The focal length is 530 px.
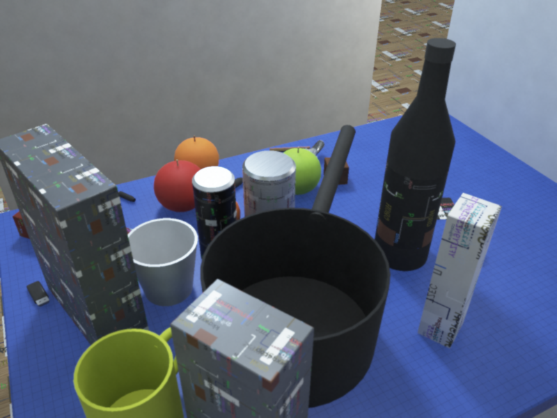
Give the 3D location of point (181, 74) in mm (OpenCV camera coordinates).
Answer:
(-202, -280, 1097)

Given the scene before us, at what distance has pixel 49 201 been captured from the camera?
469 millimetres

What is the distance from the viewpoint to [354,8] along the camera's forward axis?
1191 millimetres

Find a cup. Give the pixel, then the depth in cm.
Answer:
(164, 249), 69.1 cm

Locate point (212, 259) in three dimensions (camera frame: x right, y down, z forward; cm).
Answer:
(-7.4, 5.7, 59.5)

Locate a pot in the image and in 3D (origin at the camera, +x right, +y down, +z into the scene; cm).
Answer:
[312,277], at (4.5, 9.1, 69.6)

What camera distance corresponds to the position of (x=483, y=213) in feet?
1.718

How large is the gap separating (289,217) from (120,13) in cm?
58.7

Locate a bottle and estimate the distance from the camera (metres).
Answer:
(418, 166), 0.614 metres

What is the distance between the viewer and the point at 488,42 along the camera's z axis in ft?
3.074

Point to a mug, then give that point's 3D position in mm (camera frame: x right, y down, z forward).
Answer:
(129,377), at (-155, 174, 547)

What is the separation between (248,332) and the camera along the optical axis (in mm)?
421

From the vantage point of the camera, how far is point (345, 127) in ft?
2.415

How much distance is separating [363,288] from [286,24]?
2.324 feet

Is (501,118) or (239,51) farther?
(239,51)

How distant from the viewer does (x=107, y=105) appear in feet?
3.494

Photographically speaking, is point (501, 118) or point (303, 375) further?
point (501, 118)

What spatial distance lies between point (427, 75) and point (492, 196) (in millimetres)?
356

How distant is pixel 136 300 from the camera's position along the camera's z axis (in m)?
0.577

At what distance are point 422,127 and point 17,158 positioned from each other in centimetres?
43.1
